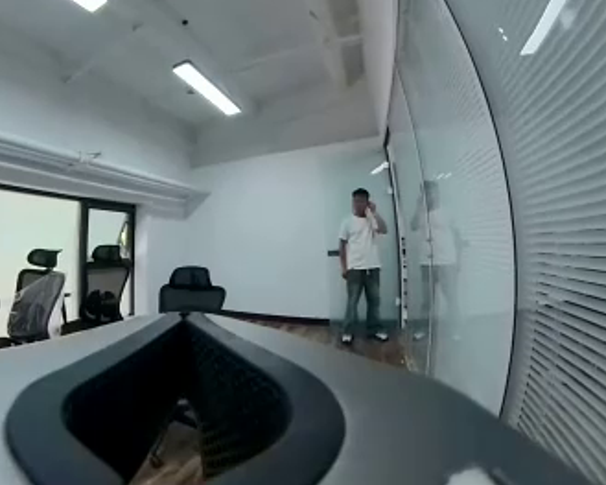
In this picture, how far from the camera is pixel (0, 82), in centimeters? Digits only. 115.7
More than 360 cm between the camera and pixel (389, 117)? no
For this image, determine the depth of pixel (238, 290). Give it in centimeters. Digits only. 400.7
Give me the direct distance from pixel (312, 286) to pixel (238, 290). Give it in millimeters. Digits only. 1053
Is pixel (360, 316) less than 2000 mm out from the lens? no
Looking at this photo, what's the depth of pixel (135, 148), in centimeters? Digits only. 295.3
